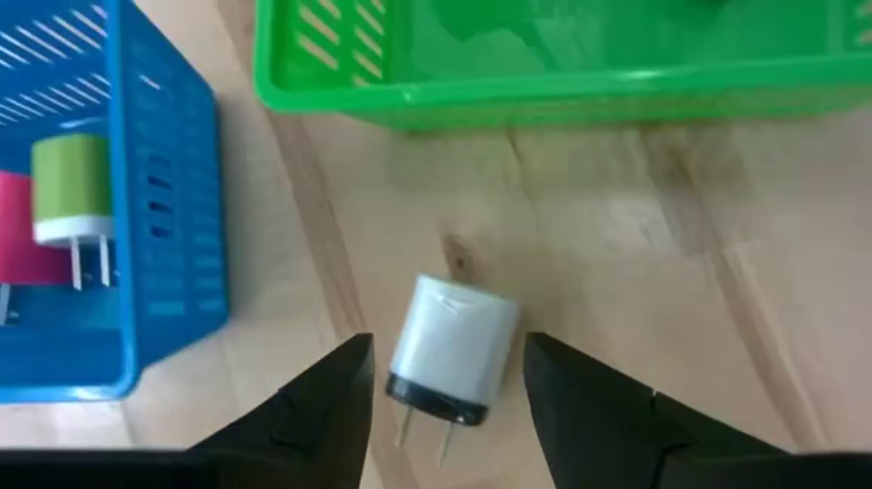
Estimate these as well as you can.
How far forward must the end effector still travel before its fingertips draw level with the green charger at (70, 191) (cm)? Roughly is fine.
Estimated 5 cm.
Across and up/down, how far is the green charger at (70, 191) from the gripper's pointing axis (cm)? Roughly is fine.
It's 12 cm left and 3 cm up in the gripper's frame.
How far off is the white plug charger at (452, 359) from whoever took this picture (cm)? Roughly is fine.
Around 12 cm.
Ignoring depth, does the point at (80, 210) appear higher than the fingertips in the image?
Yes.
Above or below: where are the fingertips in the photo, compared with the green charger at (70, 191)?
The fingertips appear below the green charger at (70, 191) in the photo.
